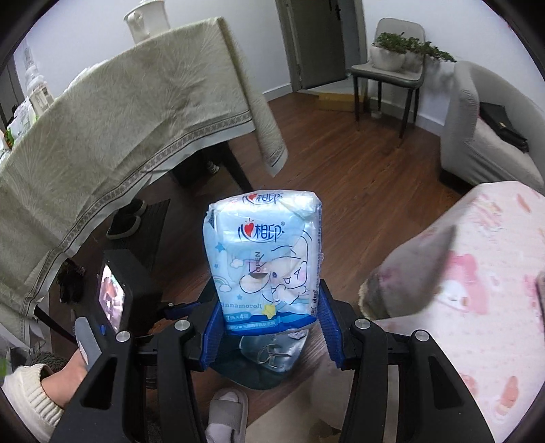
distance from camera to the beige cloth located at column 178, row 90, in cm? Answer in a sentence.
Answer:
It's 30.8 cm away.
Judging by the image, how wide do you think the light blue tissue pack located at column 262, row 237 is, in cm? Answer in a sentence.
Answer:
I'd put it at 5.2 cm.
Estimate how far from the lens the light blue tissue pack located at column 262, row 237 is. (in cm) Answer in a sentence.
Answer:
I'd estimate 9.4 cm.
